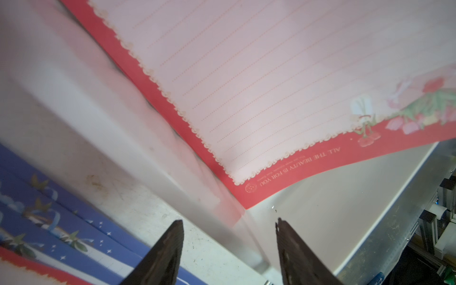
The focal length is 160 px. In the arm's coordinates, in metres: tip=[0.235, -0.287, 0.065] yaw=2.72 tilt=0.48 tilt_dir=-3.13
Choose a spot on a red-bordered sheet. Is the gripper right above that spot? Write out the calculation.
Red-bordered sheet: at (295, 89)
Going straight down, the gripper lands at: (229, 230)
Error right in the picture ≈ 0.062 m
Error up in the picture ≈ 0.076 m
Picture right, in the arm's axes = (cos(yaw), sin(yaw)) = (cos(2.72), sin(2.72)) = (-0.912, 0.409)
Picture up, in the arm's axes = (-sin(yaw), cos(yaw)) = (-0.409, -0.912)
Move = error right × picture right + error up × picture up = 0.062 × (-0.912, 0.409) + 0.076 × (-0.409, -0.912) = (-0.088, -0.044) m
Goal = tip + move = (0.235, -0.287) + (-0.088, -0.044) = (0.147, -0.331) m
Distance to move = √((-0.088)² + (-0.044)²) = 0.098 m
Lined up (within 0.02 m)? 0.098 ≥ 0.02, so no
